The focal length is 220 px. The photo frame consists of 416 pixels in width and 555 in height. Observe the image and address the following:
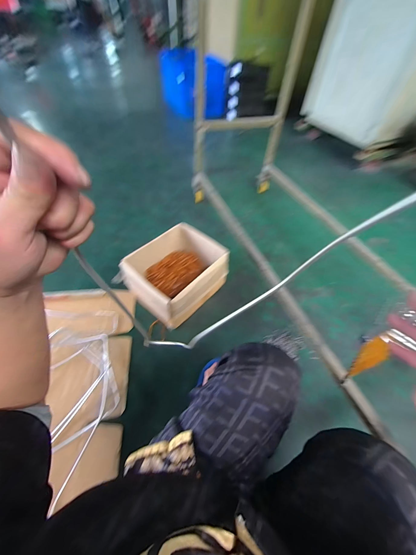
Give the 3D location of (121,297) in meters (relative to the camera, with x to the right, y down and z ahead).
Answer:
(-0.354, 0.083, 0.913)

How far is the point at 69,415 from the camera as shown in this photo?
650 millimetres

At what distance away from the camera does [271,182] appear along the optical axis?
1.46 m

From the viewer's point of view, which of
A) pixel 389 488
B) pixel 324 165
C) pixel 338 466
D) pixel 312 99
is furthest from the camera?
pixel 312 99

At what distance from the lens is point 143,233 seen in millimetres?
1201

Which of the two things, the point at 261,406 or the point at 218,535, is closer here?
the point at 218,535

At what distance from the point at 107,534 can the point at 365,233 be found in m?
1.81

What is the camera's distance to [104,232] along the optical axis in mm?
1099

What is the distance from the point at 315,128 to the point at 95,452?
9.005 ft

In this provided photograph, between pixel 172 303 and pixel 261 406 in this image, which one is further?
pixel 172 303

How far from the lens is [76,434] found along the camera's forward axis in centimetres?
62.1

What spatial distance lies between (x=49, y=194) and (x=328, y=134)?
8.674ft

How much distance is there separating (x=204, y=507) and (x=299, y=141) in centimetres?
269.0

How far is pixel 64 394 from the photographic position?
2.319 ft

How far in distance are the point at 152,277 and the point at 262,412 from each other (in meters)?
0.66

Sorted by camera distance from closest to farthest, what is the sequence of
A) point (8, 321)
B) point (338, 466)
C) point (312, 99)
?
point (8, 321) < point (338, 466) < point (312, 99)

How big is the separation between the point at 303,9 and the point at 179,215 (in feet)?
3.42

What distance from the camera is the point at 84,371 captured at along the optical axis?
2.430 feet

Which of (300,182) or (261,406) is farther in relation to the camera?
(300,182)

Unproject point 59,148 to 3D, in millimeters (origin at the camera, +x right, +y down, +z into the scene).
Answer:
(-80, -70, 120)

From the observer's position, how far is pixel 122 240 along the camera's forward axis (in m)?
1.12

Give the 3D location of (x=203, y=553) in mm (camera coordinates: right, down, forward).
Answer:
(-3, 212, 171)

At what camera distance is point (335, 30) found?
65.70 inches
